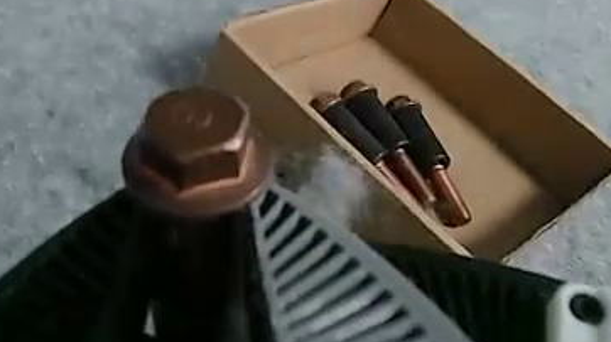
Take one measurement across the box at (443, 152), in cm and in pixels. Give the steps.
Actual size ~ 18.3 cm
Edges: (262, 11), (542, 229)
Size in pixels = sqrt((542 - 262)**2 + (229 - 11)**2) = 355 px
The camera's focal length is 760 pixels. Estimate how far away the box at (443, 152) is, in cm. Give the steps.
Depth = focal length * actual size / size in pixels = 760 * 18.3 / 355 = 39.2 cm
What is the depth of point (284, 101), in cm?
34.0
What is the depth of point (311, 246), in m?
0.106
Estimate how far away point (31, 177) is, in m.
0.291
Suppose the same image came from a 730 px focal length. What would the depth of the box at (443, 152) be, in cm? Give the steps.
Depth = focal length * actual size / size in pixels = 730 * 18.3 / 355 = 37.6 cm
